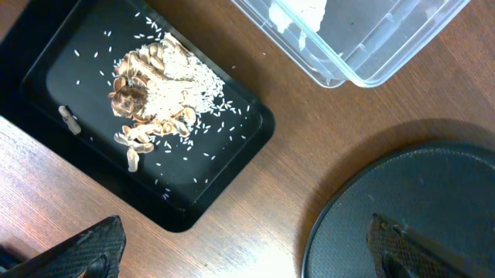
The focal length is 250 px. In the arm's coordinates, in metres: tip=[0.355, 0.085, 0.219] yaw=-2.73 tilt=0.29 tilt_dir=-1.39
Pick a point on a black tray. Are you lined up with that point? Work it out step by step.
Black tray: pixel (54, 30)
Where the gripper would land: (235, 135)
Error right in the image ≈ -0.205 m
Error up in the image ≈ 0.120 m
Image right, in the arm's axes = (cos(yaw), sin(yaw)) = (cos(-2.73), sin(-2.73)) = (-0.916, -0.400)
Image up, in the arm's axes = (-sin(yaw), cos(yaw)) = (0.400, -0.916)
Move = error right × image right + error up × image up = -0.205 × (-0.916, -0.400) + 0.120 × (0.400, -0.916) = (0.236, -0.028) m
Goal = tip + move = (0.355, 0.085) + (0.236, -0.028) = (0.591, 0.057) m
Length of the move = √(0.236² + (-0.028)²) = 0.238 m
Lined up (within 0.02 m)? 0.238 ≥ 0.02, so no
